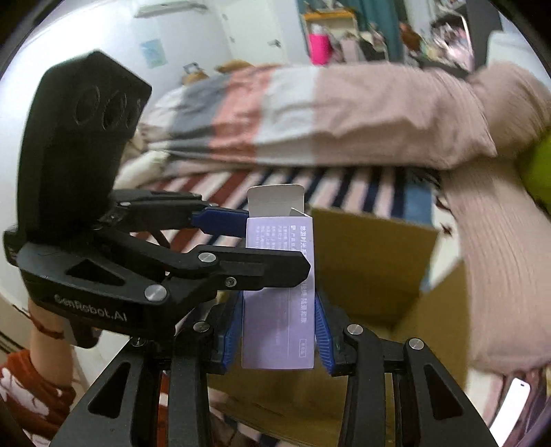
what depth is the surface at 371,312 at
A rough figure will do. Don't use digits. Twenty-four centimetres.
What's the camera depth reading for the surface at 295,406? A rough figure will do. Don't use digits. Twenty centimetres.
camera to the surface at 201,76 distance pls
A rough figure will do. Don't use digits. Sixty-five centimetres.
the surface at 360,264 further from lens than the surface at 331,324
Yes or no? Yes.
Estimate the camera's range to the surface at 409,386. A rough figure will do. Don't use digits. Five centimetres.
